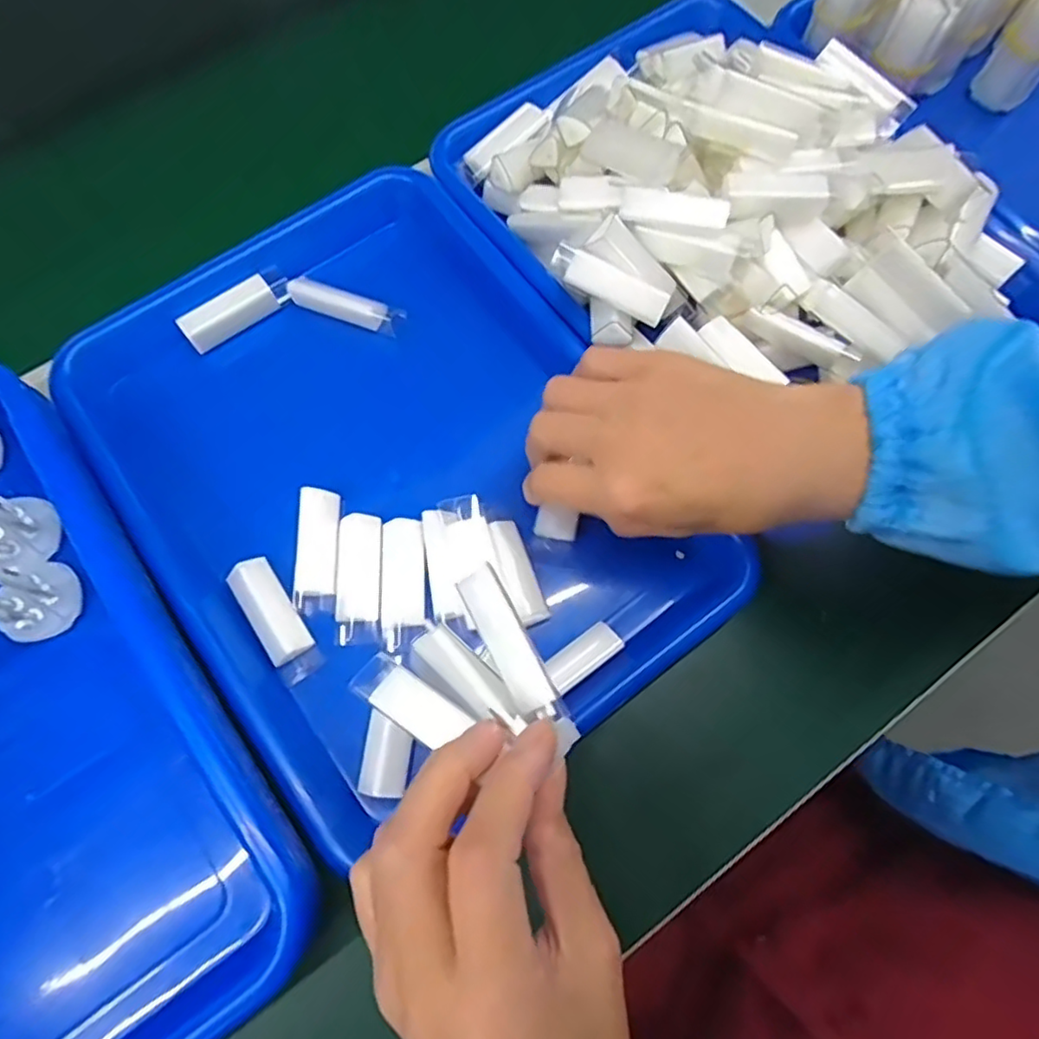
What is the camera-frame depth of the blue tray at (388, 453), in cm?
35.6
